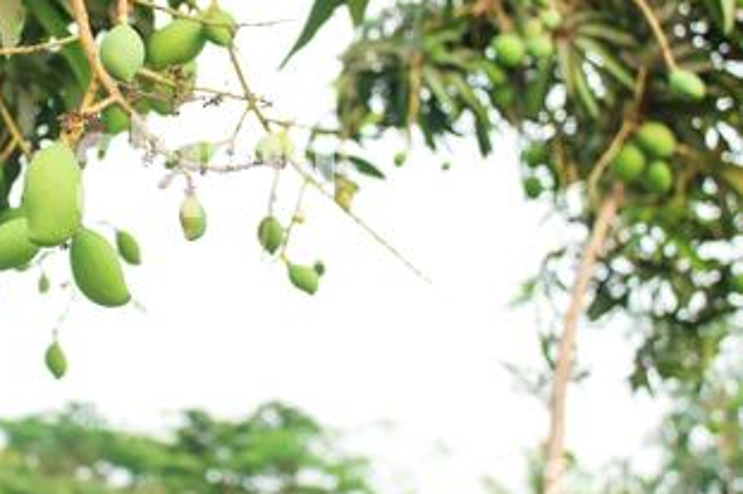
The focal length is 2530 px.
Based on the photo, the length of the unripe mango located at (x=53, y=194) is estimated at 7 centimeters.
